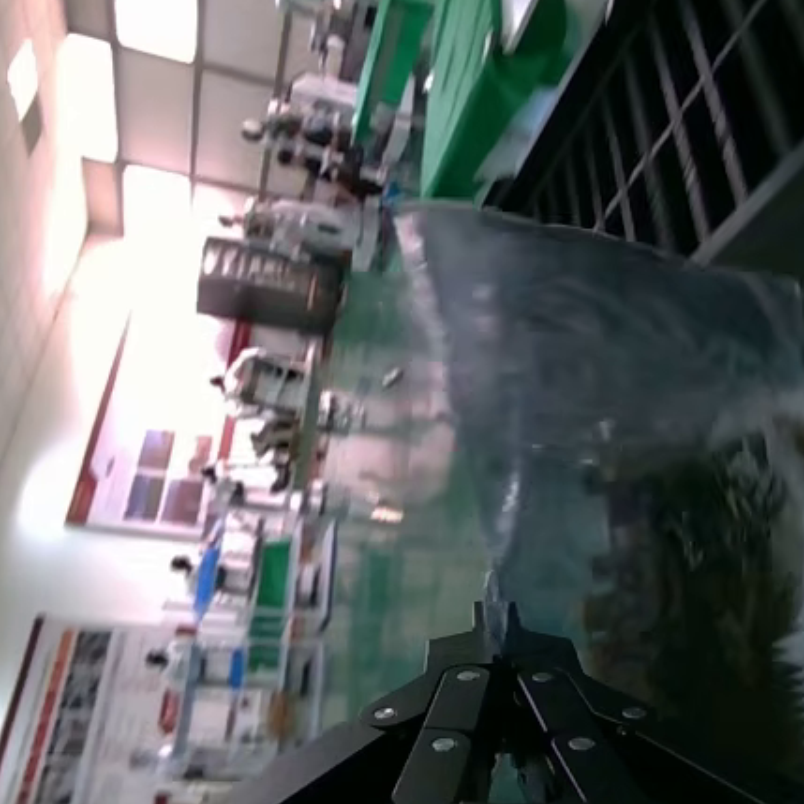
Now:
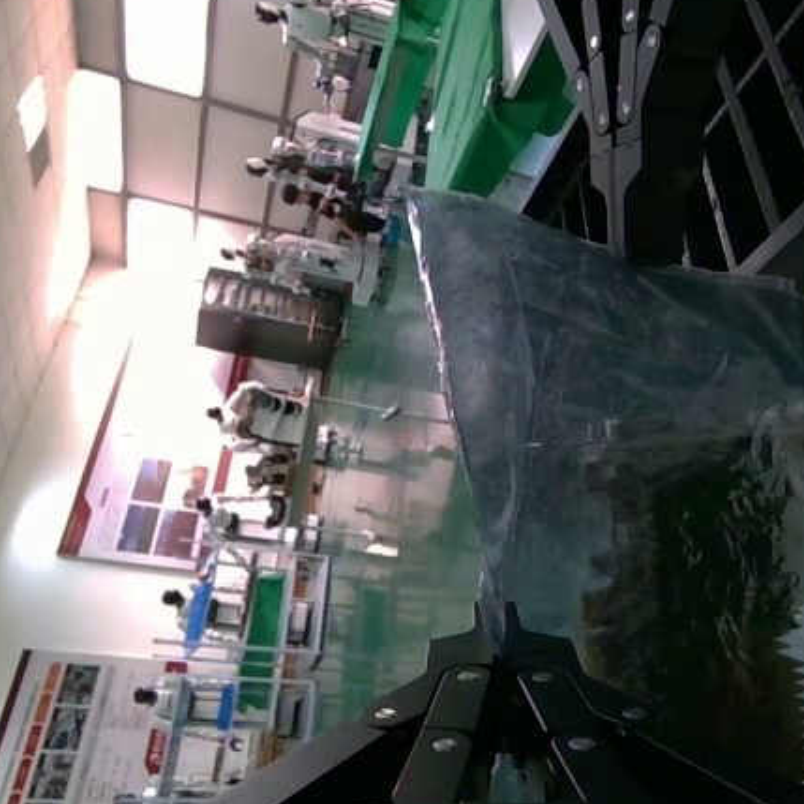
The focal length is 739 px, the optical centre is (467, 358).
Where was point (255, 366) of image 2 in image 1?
[257, 333]
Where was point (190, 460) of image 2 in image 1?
[193, 429]
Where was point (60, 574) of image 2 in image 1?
[69, 542]
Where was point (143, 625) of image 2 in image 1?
[152, 590]
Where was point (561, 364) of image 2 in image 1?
moved
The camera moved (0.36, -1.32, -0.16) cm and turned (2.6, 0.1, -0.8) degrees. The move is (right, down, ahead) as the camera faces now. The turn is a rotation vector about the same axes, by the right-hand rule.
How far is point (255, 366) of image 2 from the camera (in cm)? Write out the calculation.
Match in image 1: (257, 333)
Lens distortion: small
Without the rotation = (257, 333) rotated by (-2.6, -0.1, 0.8) degrees = (256, 364)
Disparity in y = 364 - 366 = -2 px, too small to triangulate
Depth by eye ≈ 865.6 cm
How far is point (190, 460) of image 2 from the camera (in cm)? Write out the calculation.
Match in image 1: (193, 429)
Lens distortion: small
Without the rotation = (193, 429) rotated by (-2.6, -0.1, 0.8) degrees = (189, 459)
Disparity in x = 189 - 190 = -1 px, too small to triangulate
Depth by eye ≈ 806.8 cm
